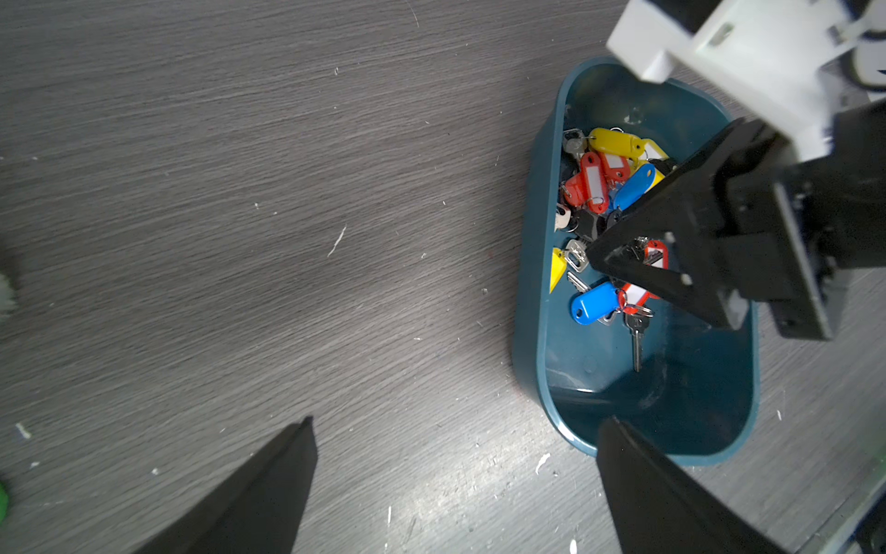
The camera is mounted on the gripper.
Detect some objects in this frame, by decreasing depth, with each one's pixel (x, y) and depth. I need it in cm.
silver metal key: [574, 142]; 26.1 cm
blue plastic bin: [694, 394]; 23.4 cm

